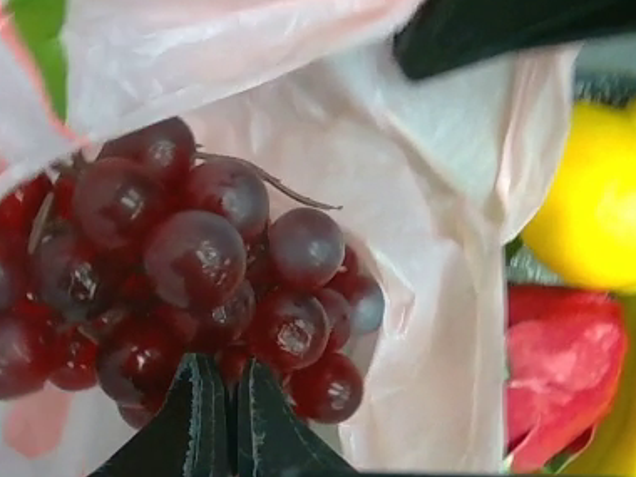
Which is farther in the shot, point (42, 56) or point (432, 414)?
point (432, 414)

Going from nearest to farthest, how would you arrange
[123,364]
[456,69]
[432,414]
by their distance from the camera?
[123,364] → [456,69] → [432,414]

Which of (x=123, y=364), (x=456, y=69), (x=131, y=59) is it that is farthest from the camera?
(x=456, y=69)

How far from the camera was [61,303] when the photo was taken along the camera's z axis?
14.3 cm

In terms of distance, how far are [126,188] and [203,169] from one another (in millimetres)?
21

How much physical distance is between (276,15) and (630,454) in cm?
28.4

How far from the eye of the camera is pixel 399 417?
224 mm

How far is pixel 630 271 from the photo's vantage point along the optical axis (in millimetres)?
289

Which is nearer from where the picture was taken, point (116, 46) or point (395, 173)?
point (116, 46)

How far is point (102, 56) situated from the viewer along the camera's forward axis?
0.513 ft

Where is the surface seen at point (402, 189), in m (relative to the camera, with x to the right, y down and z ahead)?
(0.027, -0.015, 0.219)

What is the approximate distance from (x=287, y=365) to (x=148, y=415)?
33 mm

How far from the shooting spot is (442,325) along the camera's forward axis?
0.225 m

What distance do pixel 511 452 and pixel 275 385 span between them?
0.214 meters

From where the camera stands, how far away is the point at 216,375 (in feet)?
0.422

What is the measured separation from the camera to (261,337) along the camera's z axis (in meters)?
0.149

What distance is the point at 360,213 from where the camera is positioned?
217 mm

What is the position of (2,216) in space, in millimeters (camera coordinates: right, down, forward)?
(-75, -5, 151)

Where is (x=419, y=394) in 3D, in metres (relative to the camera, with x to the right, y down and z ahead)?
(0.034, 0.053, 0.225)

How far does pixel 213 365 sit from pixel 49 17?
0.090 m

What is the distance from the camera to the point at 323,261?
0.162 meters

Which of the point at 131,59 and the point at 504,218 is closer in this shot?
the point at 131,59
